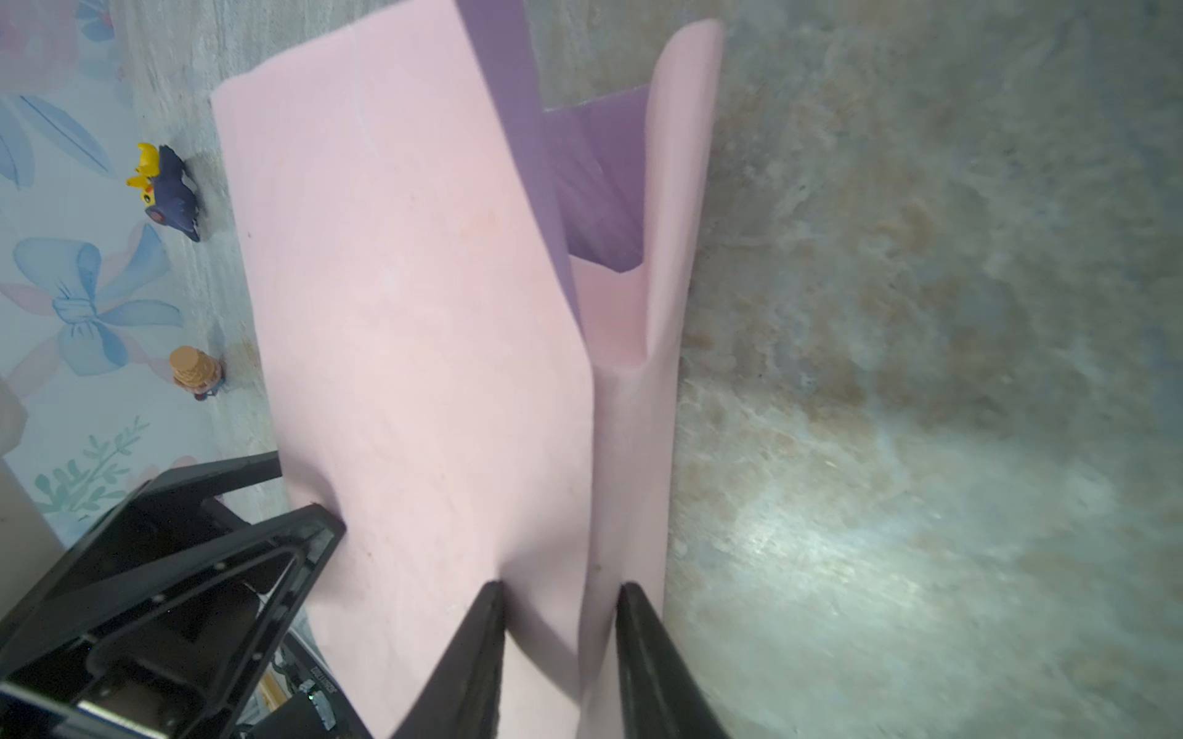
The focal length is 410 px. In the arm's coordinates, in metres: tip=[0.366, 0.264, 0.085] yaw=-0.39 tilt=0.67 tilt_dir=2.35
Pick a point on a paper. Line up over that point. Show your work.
Paper: at (474, 380)
Where the gripper would land: (556, 606)
Error right in the picture ≈ -0.011 m
Error up in the picture ≈ 0.051 m
Picture right, in the arm's axes = (cos(yaw), sin(yaw)) = (cos(-0.39), sin(-0.39)) = (0.925, -0.380)
Picture up, in the arm's axes = (-sin(yaw), cos(yaw)) = (0.380, 0.925)
Move = error right * picture right + error up * picture up = -0.011 * (0.925, -0.380) + 0.051 * (0.380, 0.925) = (0.009, 0.051) m
Goal = tip + move = (0.366, 0.264) + (0.009, 0.051) = (0.375, 0.315) m
Distance to move = sqrt(0.009^2 + 0.051^2) = 0.052 m
Lined up before moving (within 0.02 m)? 0.052 >= 0.02, so no
